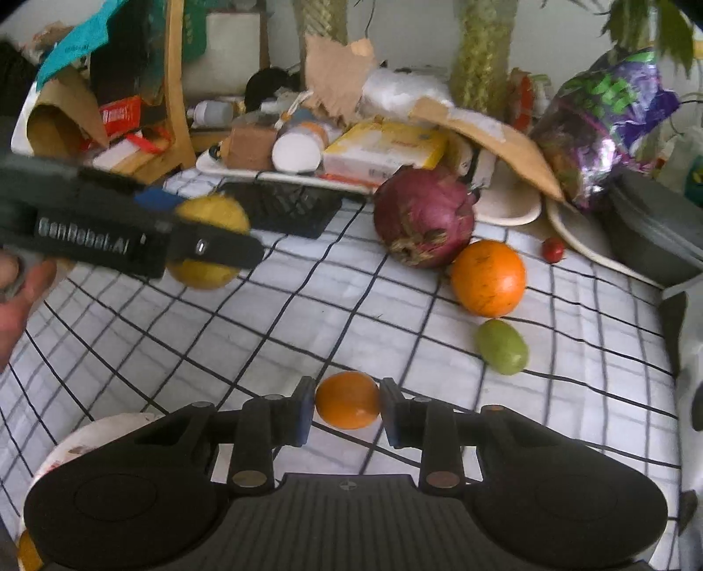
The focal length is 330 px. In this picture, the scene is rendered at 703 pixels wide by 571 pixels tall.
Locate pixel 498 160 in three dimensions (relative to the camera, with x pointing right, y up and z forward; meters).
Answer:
(0.174, 0.168, 0.327)

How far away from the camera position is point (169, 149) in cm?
66.5

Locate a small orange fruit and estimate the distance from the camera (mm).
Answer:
[347, 399], 130 mm

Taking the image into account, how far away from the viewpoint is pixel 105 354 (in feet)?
0.686

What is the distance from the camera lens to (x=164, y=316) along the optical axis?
9.15 inches

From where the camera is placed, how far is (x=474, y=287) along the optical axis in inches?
7.75

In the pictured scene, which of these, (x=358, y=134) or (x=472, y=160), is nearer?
(x=472, y=160)

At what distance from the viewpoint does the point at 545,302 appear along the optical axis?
223 millimetres

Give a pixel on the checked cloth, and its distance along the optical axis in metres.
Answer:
(308, 325), 0.222 metres

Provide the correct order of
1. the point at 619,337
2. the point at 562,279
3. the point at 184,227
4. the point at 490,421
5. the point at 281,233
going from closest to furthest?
the point at 490,421, the point at 184,227, the point at 619,337, the point at 562,279, the point at 281,233

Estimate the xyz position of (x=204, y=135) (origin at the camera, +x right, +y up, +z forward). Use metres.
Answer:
(-0.388, 0.459, 0.741)

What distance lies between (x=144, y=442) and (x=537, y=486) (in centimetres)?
9.0

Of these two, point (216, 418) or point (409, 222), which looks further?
point (409, 222)

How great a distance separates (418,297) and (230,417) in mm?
174

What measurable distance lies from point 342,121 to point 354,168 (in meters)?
0.073

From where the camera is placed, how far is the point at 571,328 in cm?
20.6

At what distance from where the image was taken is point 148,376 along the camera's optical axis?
198 millimetres

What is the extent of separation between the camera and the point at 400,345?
0.208m

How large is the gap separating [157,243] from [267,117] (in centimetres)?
33.6
